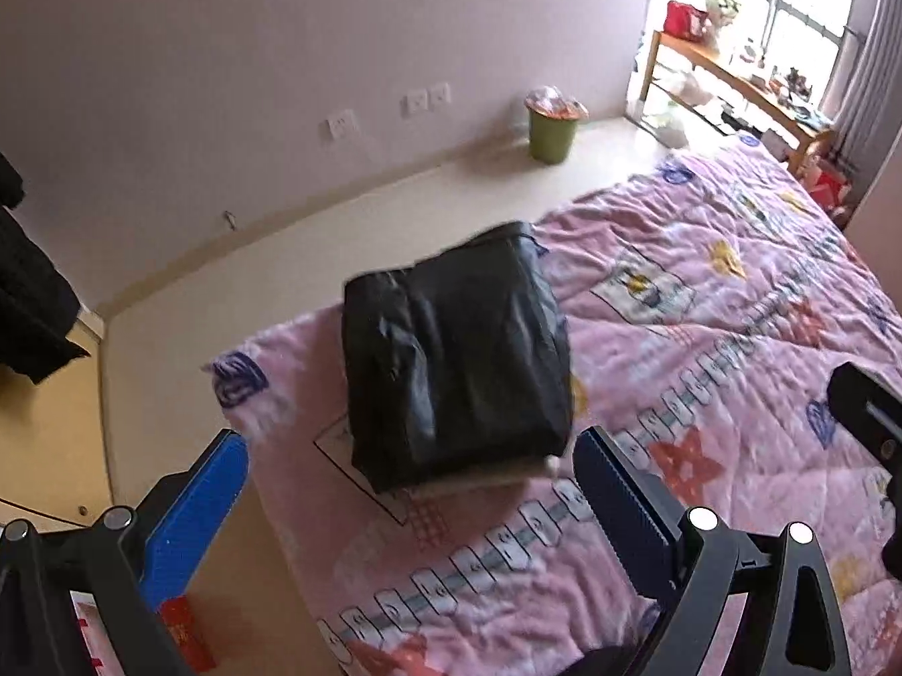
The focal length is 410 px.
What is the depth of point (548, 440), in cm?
45.2
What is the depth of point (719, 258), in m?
0.699
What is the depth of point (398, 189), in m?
1.546
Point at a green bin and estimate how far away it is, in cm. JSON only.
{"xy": [552, 132], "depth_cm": 143.9}
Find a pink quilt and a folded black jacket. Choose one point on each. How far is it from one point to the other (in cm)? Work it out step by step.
Pink quilt: pixel (704, 343), depth ~ 60.7 cm
Folded black jacket: pixel (457, 349), depth ~ 52.5 cm
Offset in the image plane ~ 48.1 cm
Depth offset = 60.7 - 52.5 = 8.2 cm
Distance = sqrt(offset in the image plane**2 + depth offset**2) = sqrt(48.1**2 + 8.2**2) = 48.8 cm
